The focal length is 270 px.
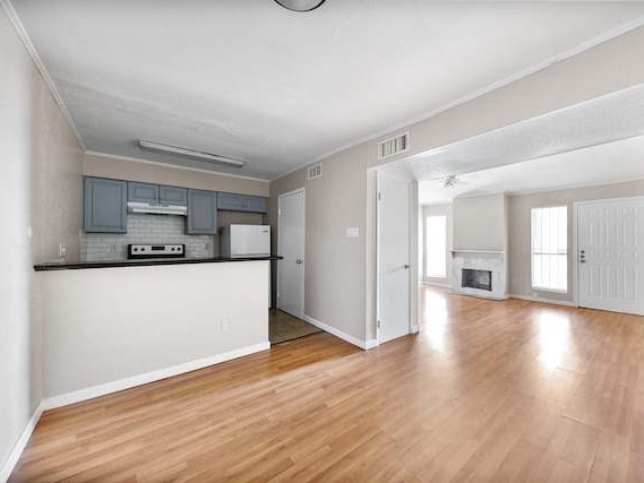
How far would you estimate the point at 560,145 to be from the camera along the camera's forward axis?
2323 millimetres

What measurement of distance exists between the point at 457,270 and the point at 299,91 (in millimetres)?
6172

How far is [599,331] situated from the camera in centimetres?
372

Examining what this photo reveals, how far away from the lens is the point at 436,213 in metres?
7.94

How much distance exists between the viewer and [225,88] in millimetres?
2283

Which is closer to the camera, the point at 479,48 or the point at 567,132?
the point at 479,48

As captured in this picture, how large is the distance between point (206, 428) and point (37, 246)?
70.2 inches

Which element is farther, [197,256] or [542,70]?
[197,256]

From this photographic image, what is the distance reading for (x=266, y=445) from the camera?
5.65ft

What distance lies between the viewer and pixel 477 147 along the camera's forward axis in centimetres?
243

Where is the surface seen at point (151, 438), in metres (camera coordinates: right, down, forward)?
(-1.12, 1.30, 1.81)

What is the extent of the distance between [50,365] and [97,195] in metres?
2.56

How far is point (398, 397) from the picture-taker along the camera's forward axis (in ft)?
7.27

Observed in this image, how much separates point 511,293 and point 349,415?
6031 millimetres

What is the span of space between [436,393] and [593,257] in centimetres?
524

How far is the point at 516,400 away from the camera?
2.12 metres

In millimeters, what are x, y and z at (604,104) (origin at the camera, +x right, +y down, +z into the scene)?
(1851, -892, 1668)

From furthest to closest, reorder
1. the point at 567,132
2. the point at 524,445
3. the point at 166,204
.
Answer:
the point at 166,204
the point at 567,132
the point at 524,445

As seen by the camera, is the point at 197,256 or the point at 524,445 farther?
the point at 197,256

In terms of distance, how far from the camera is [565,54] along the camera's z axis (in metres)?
1.72

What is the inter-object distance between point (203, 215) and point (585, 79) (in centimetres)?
484

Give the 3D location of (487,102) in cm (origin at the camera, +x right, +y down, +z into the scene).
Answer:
(137, -115, 215)

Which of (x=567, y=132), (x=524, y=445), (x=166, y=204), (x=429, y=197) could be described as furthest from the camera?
(x=429, y=197)
